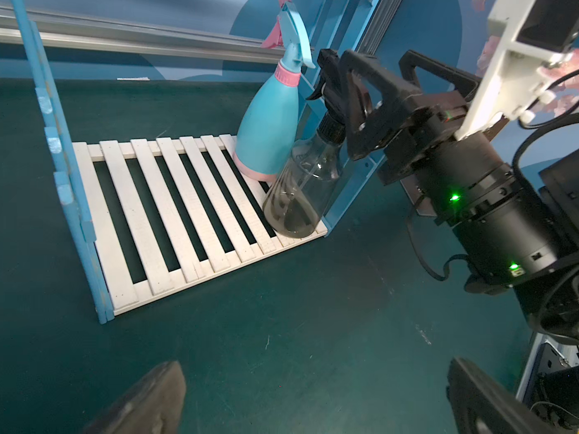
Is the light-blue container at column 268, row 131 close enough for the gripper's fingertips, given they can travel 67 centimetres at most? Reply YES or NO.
YES
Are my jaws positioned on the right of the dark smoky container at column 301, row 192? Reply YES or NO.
YES
